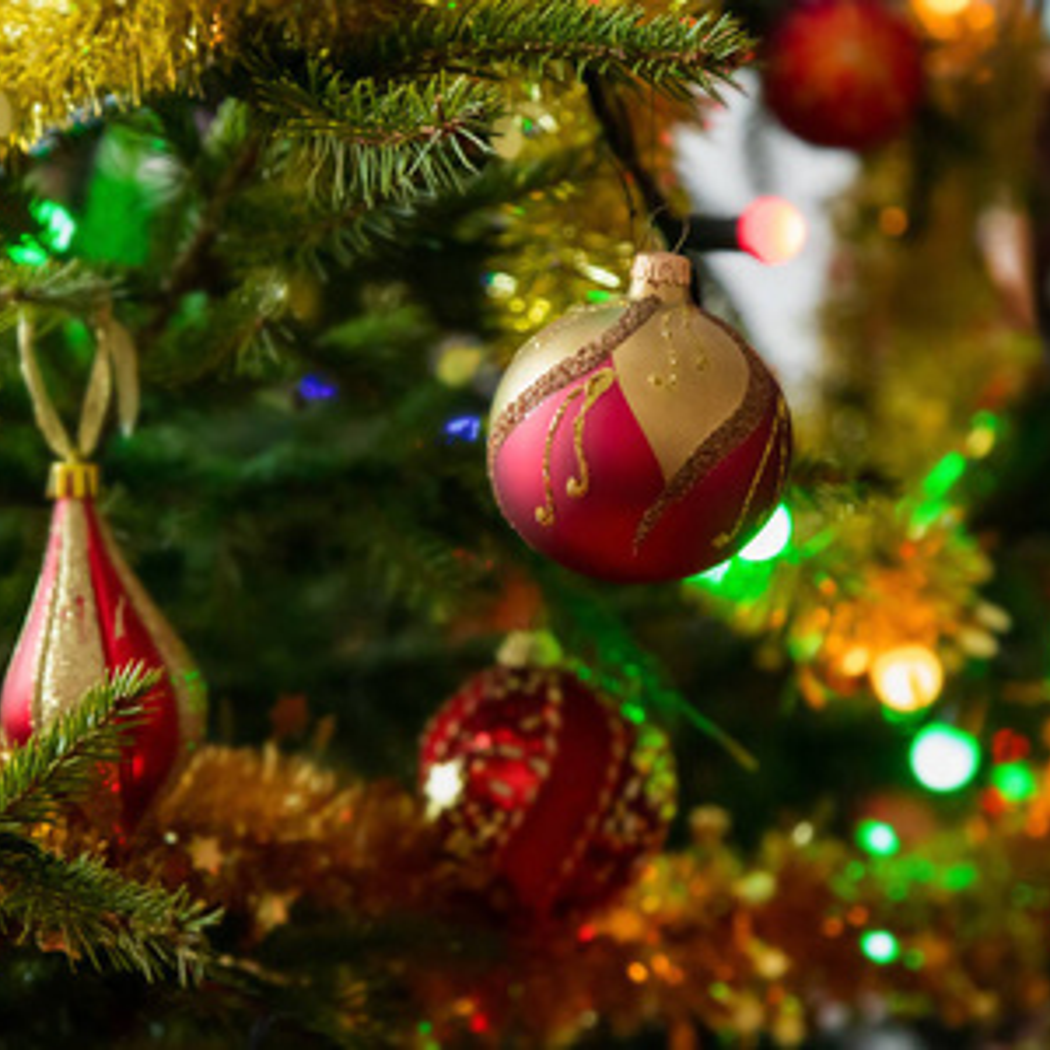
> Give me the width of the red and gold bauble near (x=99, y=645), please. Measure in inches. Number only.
1.7
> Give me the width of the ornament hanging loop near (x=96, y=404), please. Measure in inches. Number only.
1.1
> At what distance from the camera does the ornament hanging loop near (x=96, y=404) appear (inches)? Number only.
25.8
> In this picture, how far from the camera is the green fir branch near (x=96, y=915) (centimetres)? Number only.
56.5
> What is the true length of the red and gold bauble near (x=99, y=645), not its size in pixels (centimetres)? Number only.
9.1
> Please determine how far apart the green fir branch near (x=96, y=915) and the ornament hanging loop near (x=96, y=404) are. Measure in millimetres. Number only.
152
